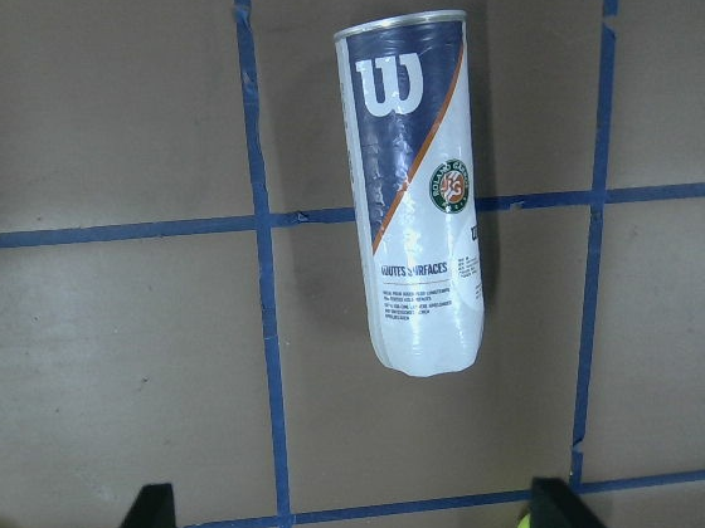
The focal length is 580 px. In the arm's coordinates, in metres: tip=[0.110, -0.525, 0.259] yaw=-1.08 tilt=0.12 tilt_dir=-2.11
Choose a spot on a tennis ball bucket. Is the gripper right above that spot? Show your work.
Tennis ball bucket: pixel (416, 196)
Where the gripper would land: (299, 294)
Offset right in the image ~ 0.064 m
Offset up in the image ~ 0.071 m
Image right, in the arm's axes = (cos(yaw), sin(yaw)) = (cos(-1.08), sin(-1.08)) = (0.471, -0.882)
Image up, in the arm's axes = (-sin(yaw), cos(yaw)) = (0.882, 0.471)
Move = offset right * image right + offset up * image up = 0.064 * (0.471, -0.882) + 0.071 * (0.882, 0.471) = (0.093, -0.023) m
New position = tip + move = (0.110, -0.525) + (0.093, -0.023) = (0.203, -0.548) m
Distance to move = sqrt(0.093**2 + (-0.023)**2) = 0.096 m
Lined up (within 0.02 m)? 0.096 >= 0.02, so no
